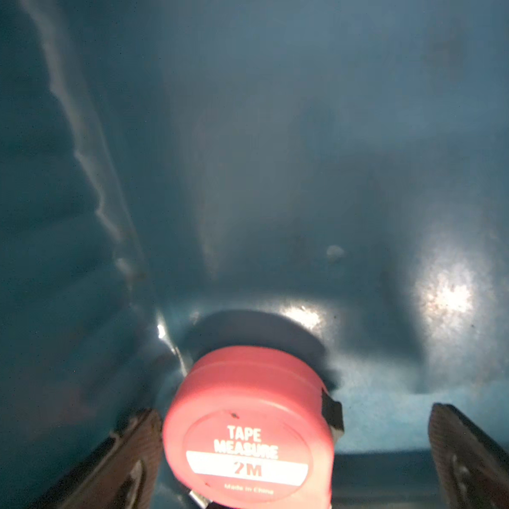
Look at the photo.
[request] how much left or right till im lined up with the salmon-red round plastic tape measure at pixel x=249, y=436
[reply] Left: 11 mm.
